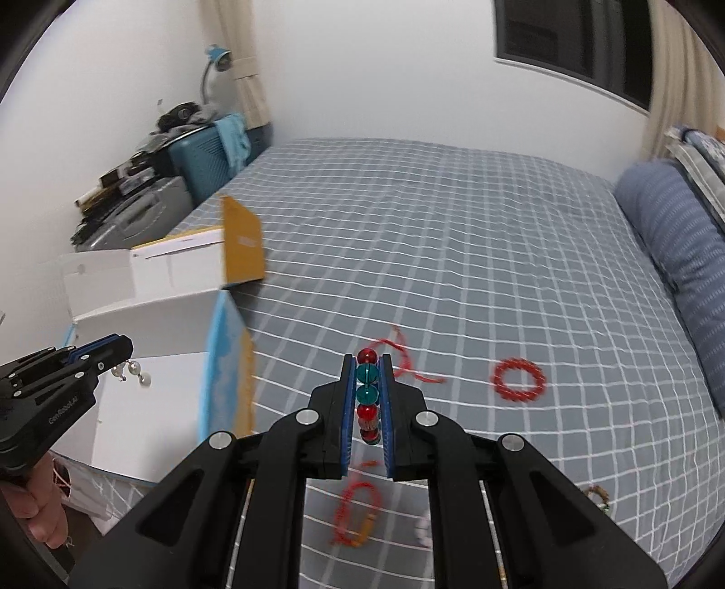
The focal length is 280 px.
Estimate how far pixel column 159, row 299 lies from pixel column 493, row 218 in the physical scene. Answer: 722 millimeters
Compute the depth of pixel column 527, row 393 in camera coordinates. Answer: 309 millimeters
Please give distance of pixel column 423, row 497 from pixel column 210, row 166. Answer: 1133 millimeters
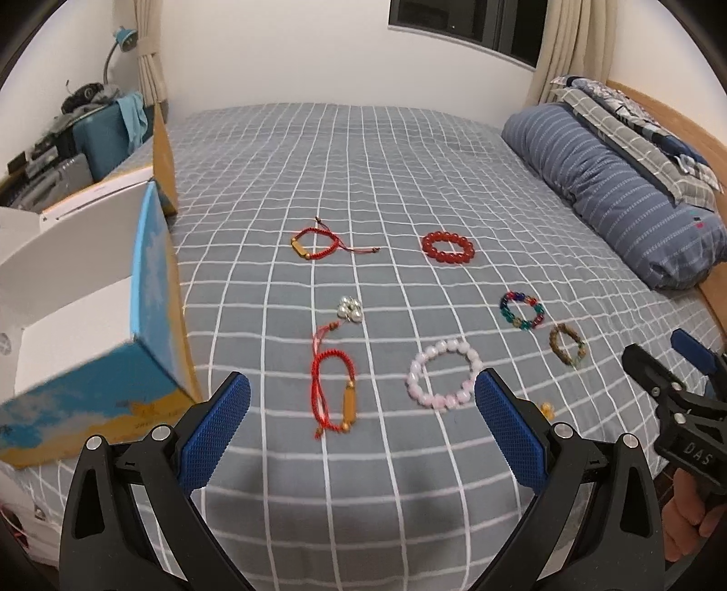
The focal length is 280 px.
Estimate how far pixel column 269, row 418 lies from pixel column 310, row 508 in the physical scene. Answer: 79 millimeters
Compute the depth of pixel column 214, row 219 in camera coordinates. Answer: 395 millimeters
Please give distance of pixel column 417, row 77 from pixel column 339, row 250. Answer: 1028 millimeters
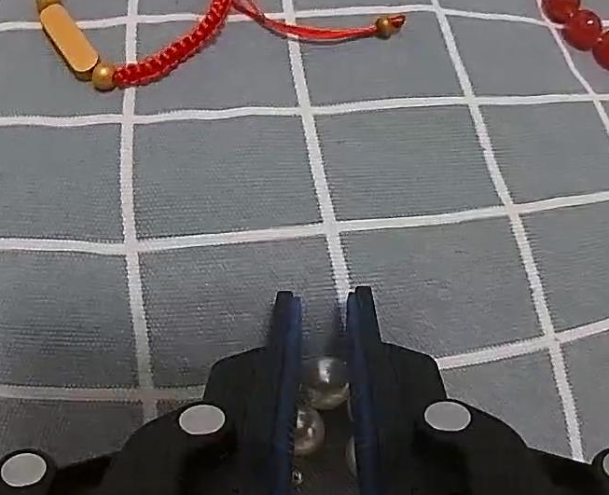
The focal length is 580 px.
Estimate how far pixel column 275, row 433 lies from pixel column 552, row 165 in the physical scene. Answer: 119 millimeters
Compute the depth of pixel column 552, row 165 in camera coordinates. Answer: 156 millimeters
Please give distance of pixel column 177, row 288 from pixel column 472, row 281. Answer: 72 millimeters
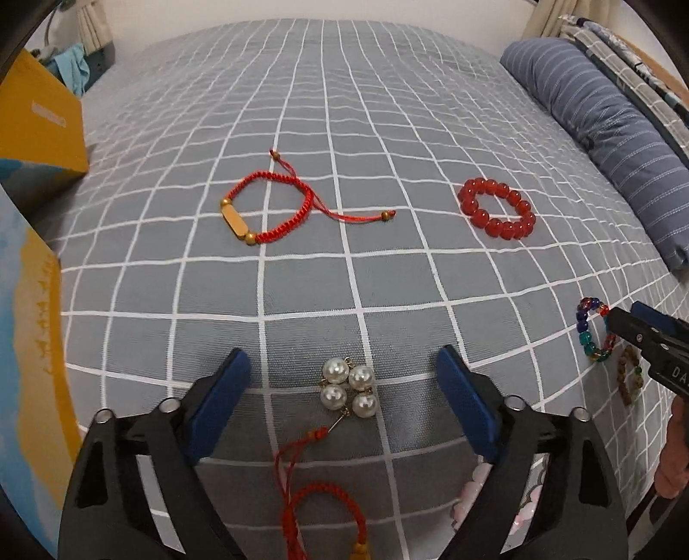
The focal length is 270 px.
Estimate how far pixel column 255, row 382 lies from pixel column 437, row 290 in the physical scene. Answer: 107 millimeters
Compute the depth of pixel column 278, row 274 in camera coordinates. Answer: 140 millimeters
Please give distance of pixel column 320, row 407 from pixel column 429, row 376. Answer: 54 millimeters
